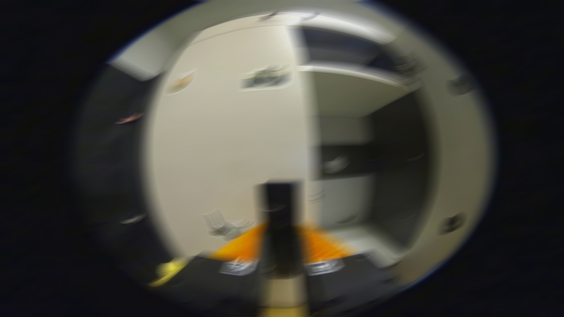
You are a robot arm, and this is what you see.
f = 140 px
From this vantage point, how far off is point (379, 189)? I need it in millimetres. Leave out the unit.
347
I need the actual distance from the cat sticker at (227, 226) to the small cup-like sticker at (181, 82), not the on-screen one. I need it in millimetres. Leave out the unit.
250
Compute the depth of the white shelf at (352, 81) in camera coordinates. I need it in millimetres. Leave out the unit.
201
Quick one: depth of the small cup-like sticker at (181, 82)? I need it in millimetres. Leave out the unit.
146
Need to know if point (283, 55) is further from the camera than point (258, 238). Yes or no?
Yes.
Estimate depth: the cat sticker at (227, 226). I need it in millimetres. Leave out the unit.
147
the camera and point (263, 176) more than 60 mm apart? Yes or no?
Yes.
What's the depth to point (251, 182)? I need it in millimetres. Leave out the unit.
143
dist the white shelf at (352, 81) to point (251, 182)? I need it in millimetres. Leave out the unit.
263
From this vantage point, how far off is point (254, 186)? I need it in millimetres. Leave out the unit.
143
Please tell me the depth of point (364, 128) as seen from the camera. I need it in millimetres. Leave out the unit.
406
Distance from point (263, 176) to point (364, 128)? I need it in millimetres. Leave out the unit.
424
